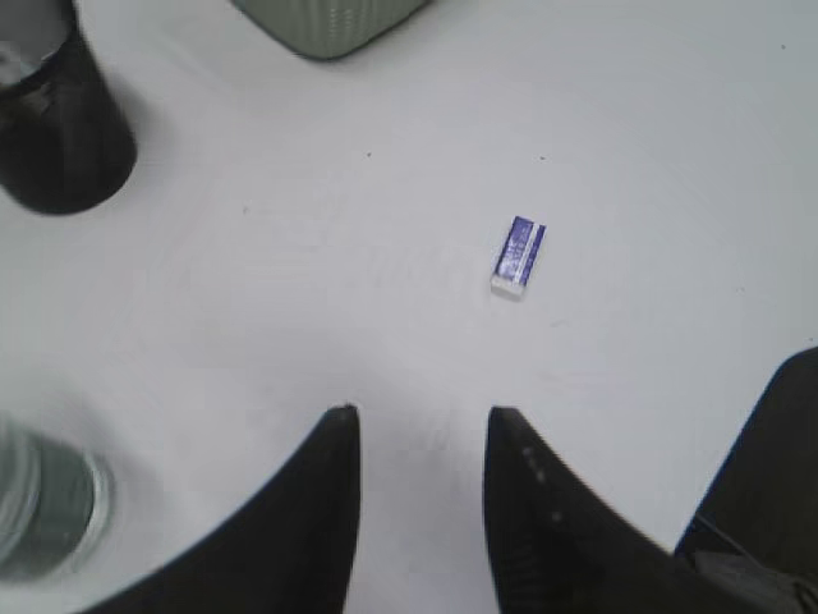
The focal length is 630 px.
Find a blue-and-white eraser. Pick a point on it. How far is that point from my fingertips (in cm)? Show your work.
Where the fingertips would meet: pixel (423, 469), depth ≈ 12.0 cm
Blue-and-white eraser: pixel (518, 256), depth ≈ 36.7 cm
Ahead = object depth - fingertip depth = 36.7 - 12.0 = 24.7 cm
Right of the fingertips ≈ 6.1 cm
Down from the fingertips ≈ -5.1 cm
Total distance = √(ahead² + right² + down²) = √(24.7² + 6.1² + (-5.1)²) = 25.9 cm
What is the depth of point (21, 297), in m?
0.345
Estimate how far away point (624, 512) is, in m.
0.325
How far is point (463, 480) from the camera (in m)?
0.325
